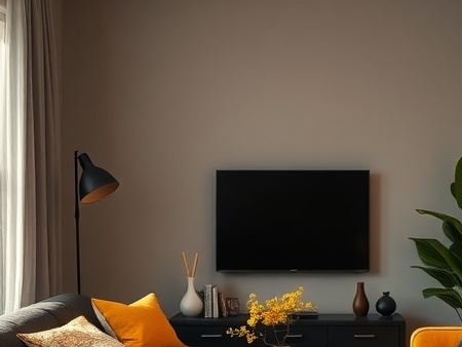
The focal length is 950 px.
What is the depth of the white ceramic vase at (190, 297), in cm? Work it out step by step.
Edges: (191, 276), (191, 317)
True size ≈ 26.5 cm
Apparent size = 317 − 276 = 41 px
Distance from the camera = focal length × true size ÷ apparent size = 950 × 26.5 ÷ 41 = 614.0 cm
